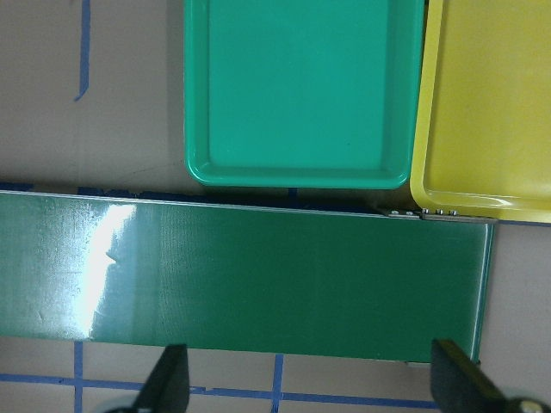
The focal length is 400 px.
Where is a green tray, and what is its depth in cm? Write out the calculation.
Position in the image: (303, 86)
Edges: (185, 94), (417, 94)
Apparent size = 417 - 185 = 232 px
Actual size ≈ 25.0 cm
Distance from the camera = focal length · actual size / apparent size = 400 · 25.0 / 232 = 43.1 cm
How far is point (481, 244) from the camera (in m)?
0.406
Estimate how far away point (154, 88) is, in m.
0.454
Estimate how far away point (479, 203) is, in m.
0.453
